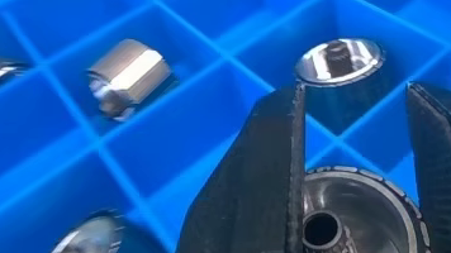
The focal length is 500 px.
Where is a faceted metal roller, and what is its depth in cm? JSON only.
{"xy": [133, 68], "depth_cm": 18.6}
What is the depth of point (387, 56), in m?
0.181
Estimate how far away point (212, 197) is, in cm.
6.6
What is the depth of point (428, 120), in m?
0.085
